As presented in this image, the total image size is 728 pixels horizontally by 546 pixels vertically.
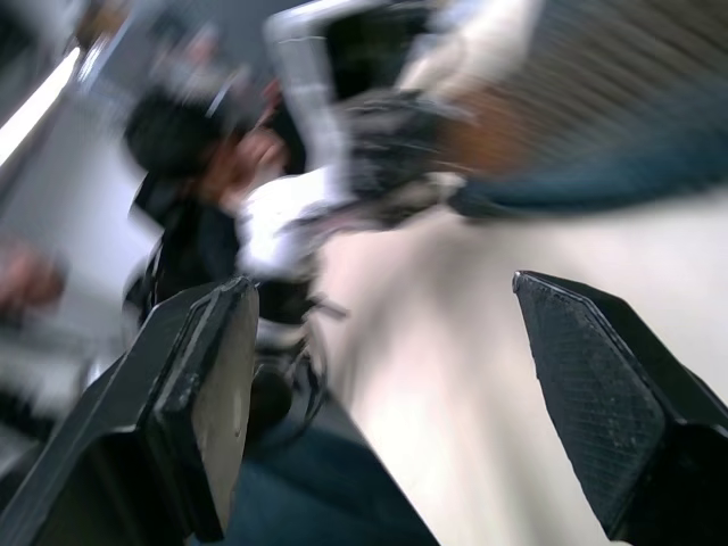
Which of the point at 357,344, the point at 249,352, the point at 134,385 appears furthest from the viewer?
the point at 357,344

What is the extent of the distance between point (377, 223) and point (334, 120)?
0.084 m

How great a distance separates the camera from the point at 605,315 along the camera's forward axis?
6.9cm

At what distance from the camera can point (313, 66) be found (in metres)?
0.201

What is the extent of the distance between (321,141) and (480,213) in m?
0.165

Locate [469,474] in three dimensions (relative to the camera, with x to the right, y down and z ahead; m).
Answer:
(0.056, 0.111, 0.238)

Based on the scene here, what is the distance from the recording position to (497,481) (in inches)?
8.65

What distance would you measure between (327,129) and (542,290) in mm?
162

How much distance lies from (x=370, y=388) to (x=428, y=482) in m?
0.129

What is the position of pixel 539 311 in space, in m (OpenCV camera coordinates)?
(0.035, 0.009, 0.090)

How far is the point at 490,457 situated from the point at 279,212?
19.9 centimetres

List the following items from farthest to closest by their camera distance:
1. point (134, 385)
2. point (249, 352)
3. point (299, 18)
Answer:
point (299, 18)
point (249, 352)
point (134, 385)

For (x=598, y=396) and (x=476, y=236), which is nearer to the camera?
(x=598, y=396)

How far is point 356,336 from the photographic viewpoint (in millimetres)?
458

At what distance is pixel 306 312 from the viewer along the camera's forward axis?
36.9 cm

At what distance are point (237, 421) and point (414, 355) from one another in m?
0.284

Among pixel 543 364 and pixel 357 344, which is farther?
pixel 357 344

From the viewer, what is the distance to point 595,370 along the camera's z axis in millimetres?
68

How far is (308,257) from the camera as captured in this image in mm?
325

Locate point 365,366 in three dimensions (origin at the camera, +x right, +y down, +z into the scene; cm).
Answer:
(0.0, 9.0, 40.8)

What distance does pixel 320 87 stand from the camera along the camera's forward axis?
20.6 centimetres

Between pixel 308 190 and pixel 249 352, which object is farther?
pixel 308 190

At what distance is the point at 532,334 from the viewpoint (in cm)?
9.6
